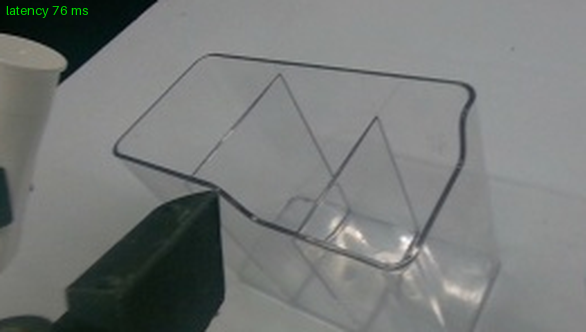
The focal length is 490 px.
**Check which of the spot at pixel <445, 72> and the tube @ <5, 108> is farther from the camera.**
the spot at pixel <445, 72>

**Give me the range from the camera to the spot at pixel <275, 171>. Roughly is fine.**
about 10in

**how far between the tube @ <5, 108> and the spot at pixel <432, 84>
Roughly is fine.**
about 6in

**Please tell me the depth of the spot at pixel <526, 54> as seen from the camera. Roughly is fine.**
about 11in

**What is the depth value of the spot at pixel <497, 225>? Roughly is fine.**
about 9in

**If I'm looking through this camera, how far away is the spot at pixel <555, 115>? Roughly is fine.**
about 10in

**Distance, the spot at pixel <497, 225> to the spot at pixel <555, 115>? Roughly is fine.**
about 3in

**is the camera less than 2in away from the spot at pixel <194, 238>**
nope

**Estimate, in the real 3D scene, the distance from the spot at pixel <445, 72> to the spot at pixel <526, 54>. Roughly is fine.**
about 2in

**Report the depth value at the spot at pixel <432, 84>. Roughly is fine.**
about 6in

